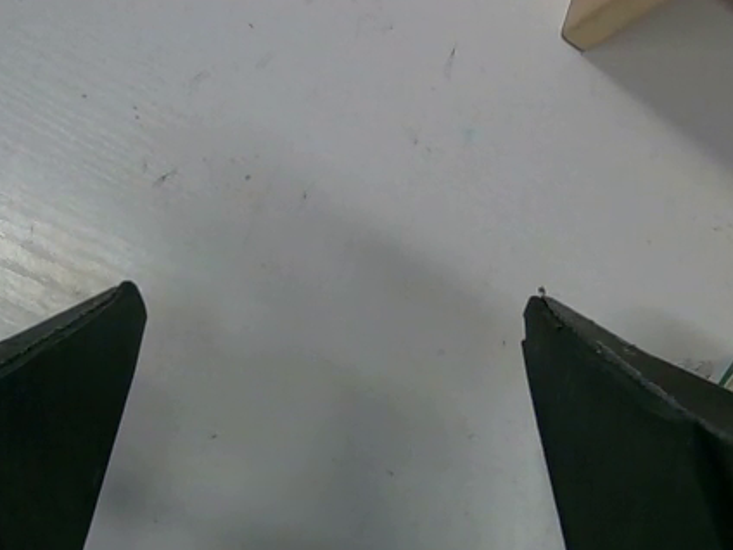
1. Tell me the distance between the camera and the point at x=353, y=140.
The point at x=353, y=140 sits 25.9cm from the camera.
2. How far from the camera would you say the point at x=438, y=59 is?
The image puts the point at x=438, y=59 at a depth of 28.2cm.
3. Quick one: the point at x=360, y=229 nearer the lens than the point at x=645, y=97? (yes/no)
Yes
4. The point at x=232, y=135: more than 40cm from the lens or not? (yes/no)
No
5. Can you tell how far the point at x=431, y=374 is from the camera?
The image puts the point at x=431, y=374 at a depth of 25.8cm.
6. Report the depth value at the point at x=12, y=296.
The point at x=12, y=296 is at a depth of 20.3cm.
